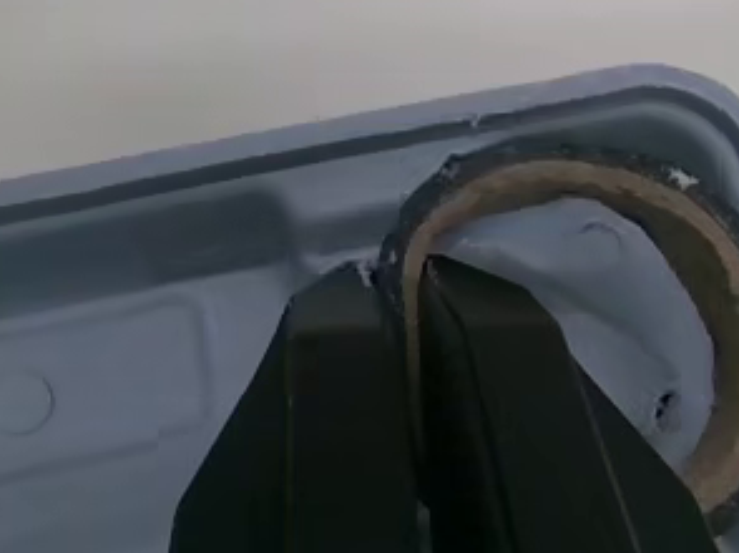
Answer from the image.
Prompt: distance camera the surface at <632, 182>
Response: About 10.7 cm

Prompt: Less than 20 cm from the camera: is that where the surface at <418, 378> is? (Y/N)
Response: Y

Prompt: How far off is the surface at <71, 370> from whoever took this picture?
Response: About 12.7 cm

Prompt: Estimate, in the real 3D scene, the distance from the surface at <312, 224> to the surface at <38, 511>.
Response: About 4.9 cm

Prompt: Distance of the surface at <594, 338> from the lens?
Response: About 11.4 cm

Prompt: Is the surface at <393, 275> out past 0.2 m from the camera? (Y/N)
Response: N

